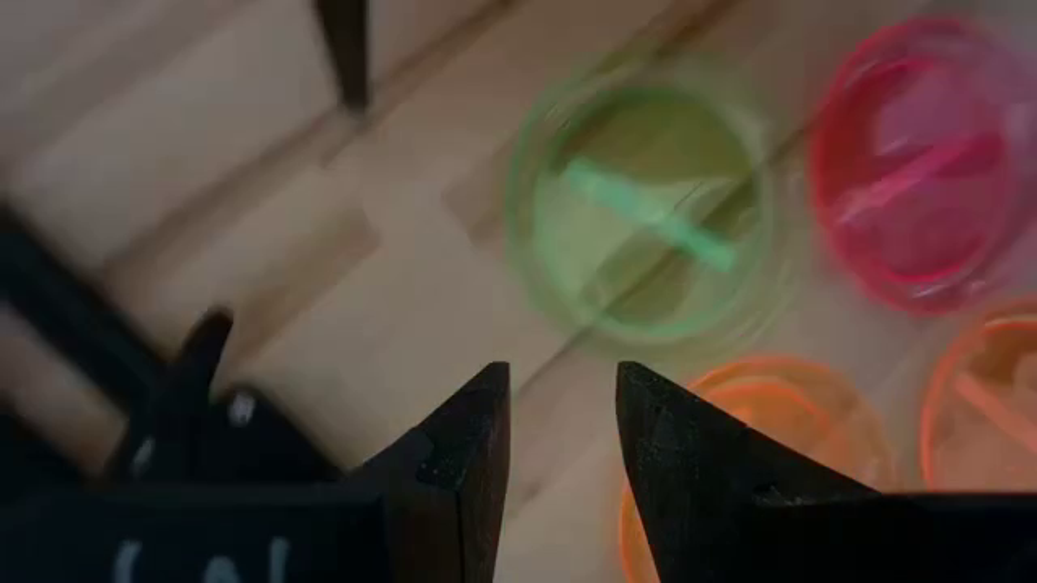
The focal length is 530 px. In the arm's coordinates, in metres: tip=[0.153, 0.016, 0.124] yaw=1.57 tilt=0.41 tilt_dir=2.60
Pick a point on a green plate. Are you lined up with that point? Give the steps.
Green plate: pixel (648, 219)
Going straight down, the gripper lands at: (481, 339)
Offset right in the image: about 0.081 m
Offset up in the image: about 0.056 m
Image right, in the arm's axes = (cos(yaw), sin(yaw)) = (cos(1.57), sin(1.57)) = (0.001, 1.000)
Image up, in the arm's axes = (-sin(yaw), cos(yaw)) = (-1.000, 0.001)
Move = offset right * image right + offset up * image up = 0.081 * (0.001, 1.000) + 0.056 * (-1.000, 0.001) = (-0.056, 0.081) m
Goal = tip + move = (0.153, 0.016) + (-0.056, 0.081) = (0.097, 0.097) m
Length of the move = sqrt((-0.056)^2 + 0.081^2) = 0.098 m
Lined up (within 0.02 m)? 0.098 >= 0.02, so no
